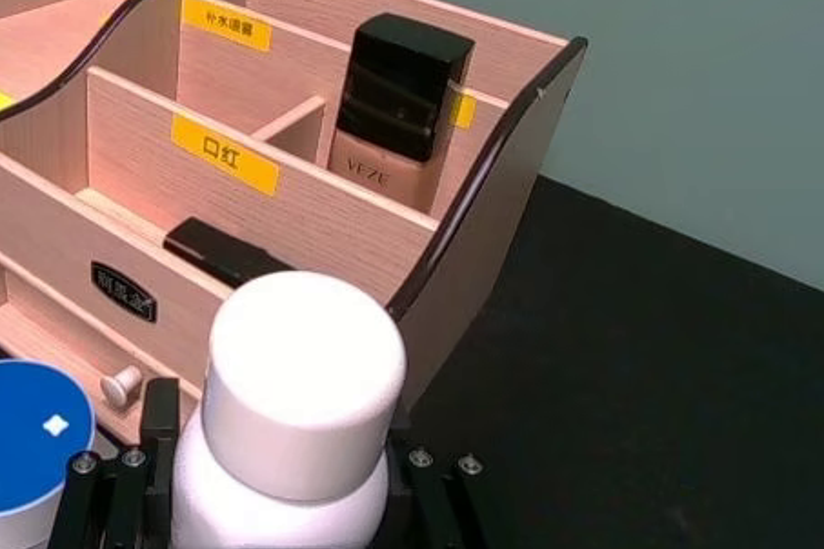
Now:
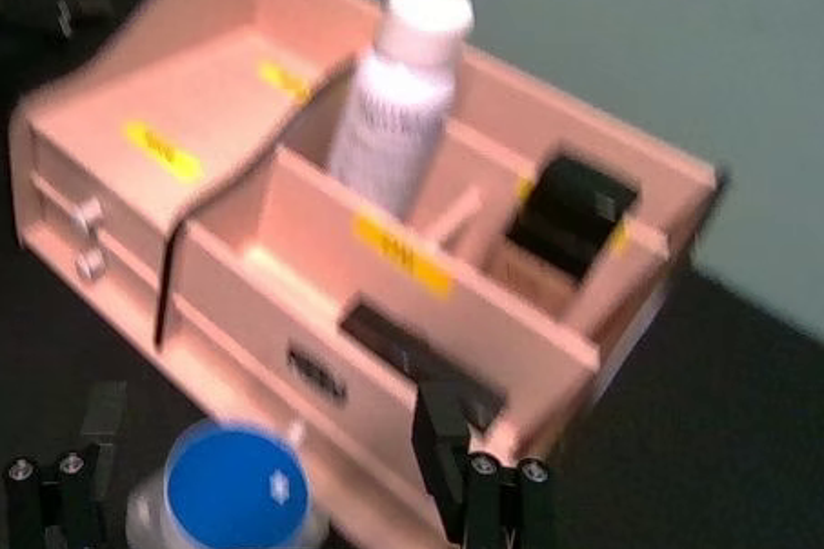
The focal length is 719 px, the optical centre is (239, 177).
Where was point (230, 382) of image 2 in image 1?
[66, 337]
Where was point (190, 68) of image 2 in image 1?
[23, 22]
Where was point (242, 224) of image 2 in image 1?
[64, 160]
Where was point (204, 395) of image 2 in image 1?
[32, 356]
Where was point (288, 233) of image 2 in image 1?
[115, 163]
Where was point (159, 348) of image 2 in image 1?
out of view
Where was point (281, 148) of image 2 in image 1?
[93, 65]
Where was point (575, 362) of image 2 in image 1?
[419, 238]
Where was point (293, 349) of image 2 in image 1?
[99, 262]
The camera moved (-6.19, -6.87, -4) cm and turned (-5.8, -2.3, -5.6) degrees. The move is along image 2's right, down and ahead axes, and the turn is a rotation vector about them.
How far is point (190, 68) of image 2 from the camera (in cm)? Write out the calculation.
Same point in image 1: (23, 22)
Lens distortion: small
Corrected for the turn = (23, 22) rotated by (5.8, 2.3, 5.6) degrees = (68, -73)
Shift in y = -73 − 68 = -141 px
Pixels from centre = -73 − 177 = -250 px
Depth = (focal length × move down − pixels from centre × move ahead) ÷ shift = (719 × (-6.87) − (-250) × (-4)) ÷ (-141) = (-4939.53 − 1000) ÷ (-141) = -5939.53 ÷ (-141) = 42.1 cm
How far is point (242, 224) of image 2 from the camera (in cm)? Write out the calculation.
Same point in image 1: (64, 160)
Lens distortion: small
Corrected for the turn = (64, 160) rotated by (5.8, 2.3, 5.6) degrees = (99, 72)
Shift in y = 72 − 224 = -152 px
Pixels from centre = 72 − 177 = -105 px
Depth = (focal length × move down − pixels from centre × move ahead) ÷ shift = (719 × (-6.87) − (-105) × (-4)) ÷ (-152) = (-4939.53 − 420) ÷ (-152) = -5359.53 ÷ (-152) = 35.3 cm
